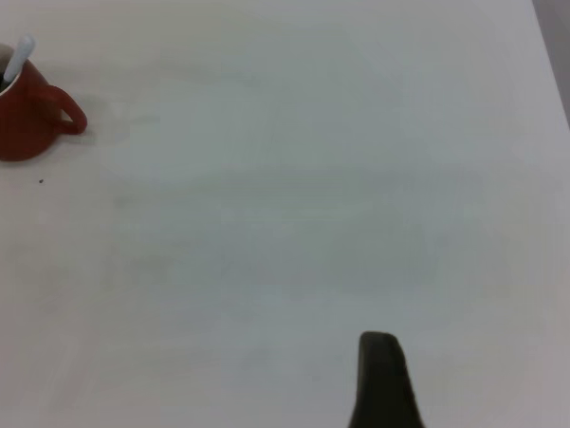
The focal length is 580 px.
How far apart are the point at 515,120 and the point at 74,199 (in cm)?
43.8

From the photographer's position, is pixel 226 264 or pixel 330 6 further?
pixel 330 6

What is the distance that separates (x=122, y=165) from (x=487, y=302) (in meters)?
0.361

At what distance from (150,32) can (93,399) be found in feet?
1.316

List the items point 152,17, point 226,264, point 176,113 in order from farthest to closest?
point 152,17, point 176,113, point 226,264

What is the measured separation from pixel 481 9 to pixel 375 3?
11.8cm

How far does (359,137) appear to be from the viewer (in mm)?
578

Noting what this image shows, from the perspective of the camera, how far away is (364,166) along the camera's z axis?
0.561m

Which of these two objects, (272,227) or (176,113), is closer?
(272,227)

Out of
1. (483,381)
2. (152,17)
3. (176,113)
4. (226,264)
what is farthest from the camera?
(152,17)

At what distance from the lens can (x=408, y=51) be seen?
2.065 feet

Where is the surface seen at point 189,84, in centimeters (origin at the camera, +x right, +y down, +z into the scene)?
(-10.2, -13.8, 61.5)

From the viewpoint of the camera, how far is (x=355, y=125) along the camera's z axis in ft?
1.917

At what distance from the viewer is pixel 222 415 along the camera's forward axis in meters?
0.453

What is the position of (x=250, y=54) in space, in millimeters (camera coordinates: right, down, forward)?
(-37, -175, 633)

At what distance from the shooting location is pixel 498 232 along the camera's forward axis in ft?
1.721

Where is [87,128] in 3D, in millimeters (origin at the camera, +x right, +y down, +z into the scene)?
(-201, -87, 590)

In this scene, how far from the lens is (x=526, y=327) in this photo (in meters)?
0.482

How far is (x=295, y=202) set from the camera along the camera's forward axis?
54.4cm

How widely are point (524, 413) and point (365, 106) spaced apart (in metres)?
0.318

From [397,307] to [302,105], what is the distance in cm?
23.2

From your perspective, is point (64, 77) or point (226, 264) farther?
point (64, 77)

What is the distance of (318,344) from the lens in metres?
0.479
